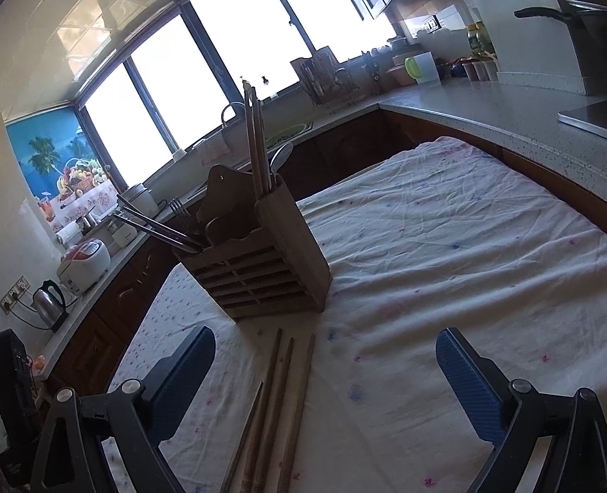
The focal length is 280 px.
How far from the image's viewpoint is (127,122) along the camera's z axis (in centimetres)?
187.0

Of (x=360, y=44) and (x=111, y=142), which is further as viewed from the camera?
(x=111, y=142)

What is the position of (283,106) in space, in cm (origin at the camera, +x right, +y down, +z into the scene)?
(-14.4, -92.6, 165.5)

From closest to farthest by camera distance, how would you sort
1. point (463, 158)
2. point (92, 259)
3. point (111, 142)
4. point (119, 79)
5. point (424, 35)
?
point (463, 158)
point (92, 259)
point (424, 35)
point (119, 79)
point (111, 142)

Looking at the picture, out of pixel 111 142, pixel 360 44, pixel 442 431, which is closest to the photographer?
pixel 442 431

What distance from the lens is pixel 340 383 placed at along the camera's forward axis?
0.21 meters

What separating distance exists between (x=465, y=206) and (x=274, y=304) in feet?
0.89

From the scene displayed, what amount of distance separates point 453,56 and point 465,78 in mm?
347

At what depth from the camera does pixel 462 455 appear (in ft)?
0.37

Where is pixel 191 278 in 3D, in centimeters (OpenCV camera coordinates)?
(-25.6, 7.1, 59.0)

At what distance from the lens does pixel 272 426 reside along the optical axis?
0.20m

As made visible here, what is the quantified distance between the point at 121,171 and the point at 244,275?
2540 millimetres

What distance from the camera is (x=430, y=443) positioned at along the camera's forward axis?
13.4 centimetres

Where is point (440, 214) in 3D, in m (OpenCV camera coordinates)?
(0.178, -0.042, 0.326)

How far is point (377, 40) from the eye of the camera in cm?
148.5

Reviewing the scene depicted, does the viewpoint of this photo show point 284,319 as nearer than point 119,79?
Yes

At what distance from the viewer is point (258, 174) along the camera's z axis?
25.0 centimetres

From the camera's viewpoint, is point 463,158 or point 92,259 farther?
point 92,259

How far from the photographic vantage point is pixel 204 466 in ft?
0.62

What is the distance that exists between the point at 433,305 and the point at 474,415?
174mm

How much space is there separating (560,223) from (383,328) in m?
0.23

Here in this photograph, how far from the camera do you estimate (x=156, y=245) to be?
1.48 meters

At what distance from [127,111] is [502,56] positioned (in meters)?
2.56
